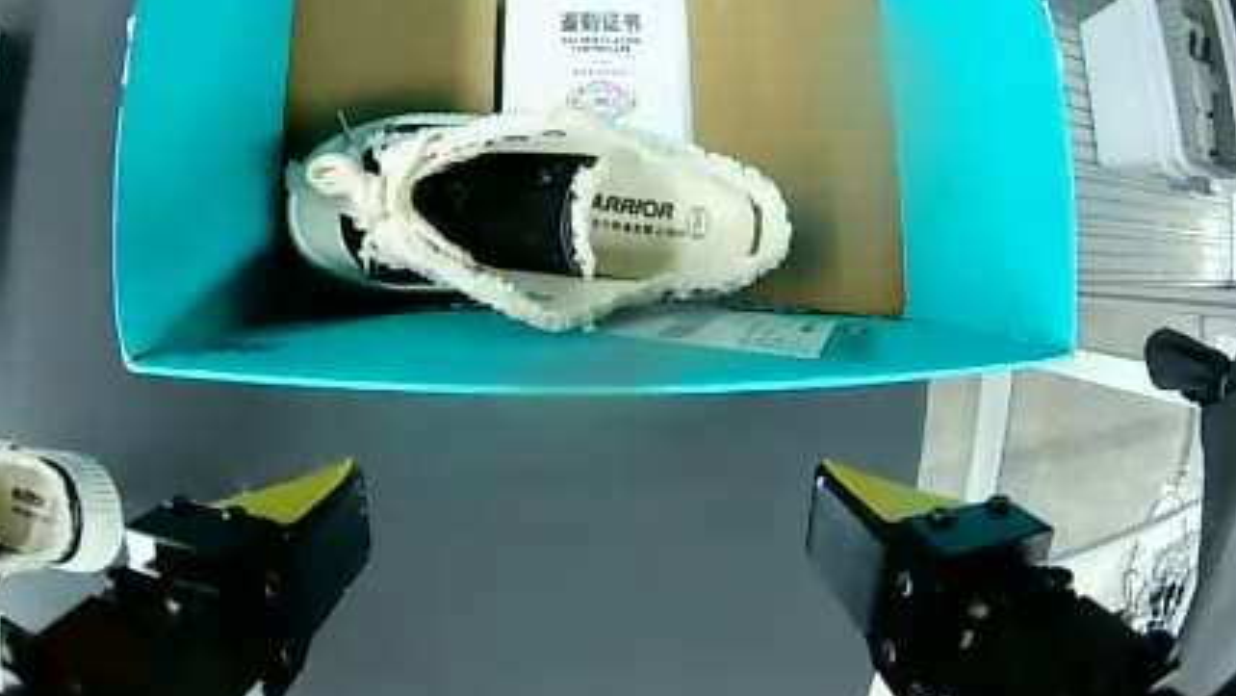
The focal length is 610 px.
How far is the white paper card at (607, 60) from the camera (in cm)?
36.5
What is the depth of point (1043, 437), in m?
1.164
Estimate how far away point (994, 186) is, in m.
0.251
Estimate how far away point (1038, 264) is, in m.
0.219
